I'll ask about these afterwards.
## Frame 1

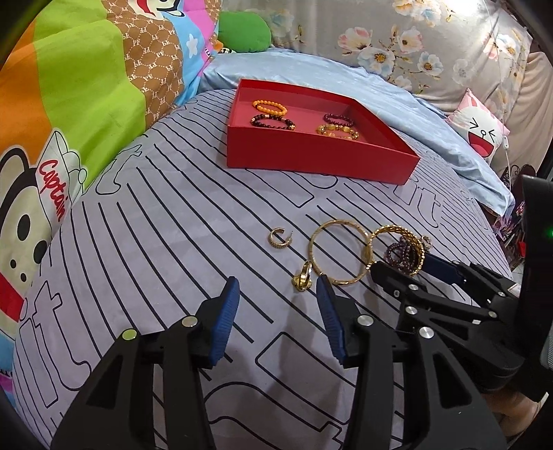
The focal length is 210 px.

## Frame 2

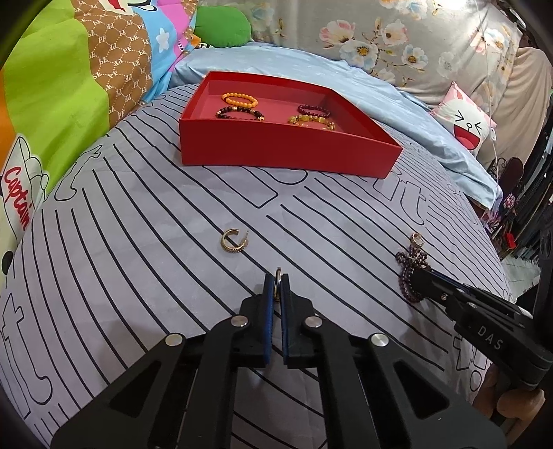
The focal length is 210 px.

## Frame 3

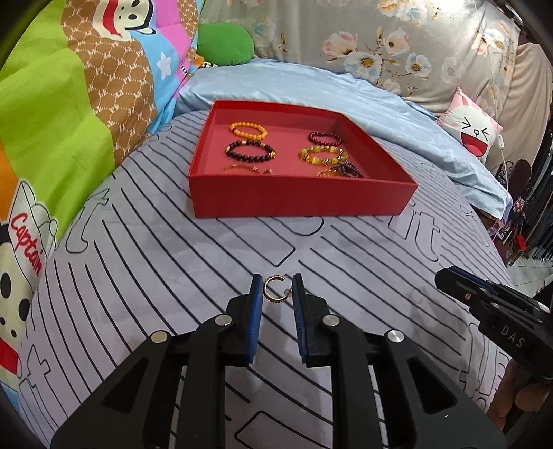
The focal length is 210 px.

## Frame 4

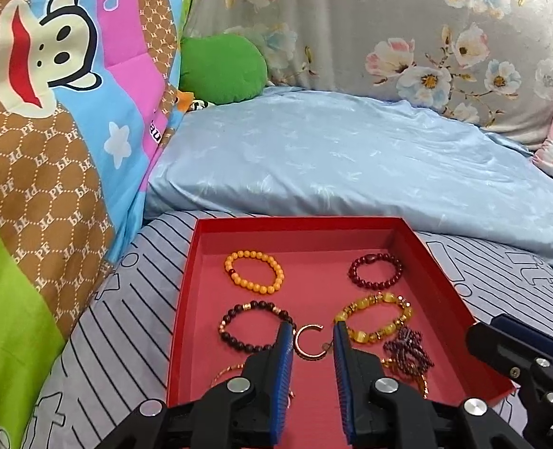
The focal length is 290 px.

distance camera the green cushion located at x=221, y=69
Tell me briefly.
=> Estimated at 83.3 centimetres.
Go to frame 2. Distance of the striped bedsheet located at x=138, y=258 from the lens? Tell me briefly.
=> Somewhere near 12.2 centimetres.
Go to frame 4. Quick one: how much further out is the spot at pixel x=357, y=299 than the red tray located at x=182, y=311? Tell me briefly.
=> 6.7 centimetres, approximately.
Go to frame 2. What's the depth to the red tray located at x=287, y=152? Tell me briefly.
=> The depth is 19.4 centimetres.
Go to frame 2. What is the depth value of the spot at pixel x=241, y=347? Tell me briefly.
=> 6.7 centimetres or so.
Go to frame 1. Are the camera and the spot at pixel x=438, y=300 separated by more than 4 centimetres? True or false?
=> True
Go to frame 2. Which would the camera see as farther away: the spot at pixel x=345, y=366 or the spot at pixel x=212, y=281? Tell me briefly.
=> Probably the spot at pixel x=212, y=281.
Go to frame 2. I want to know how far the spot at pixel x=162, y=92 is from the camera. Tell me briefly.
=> It's about 34.7 centimetres away.
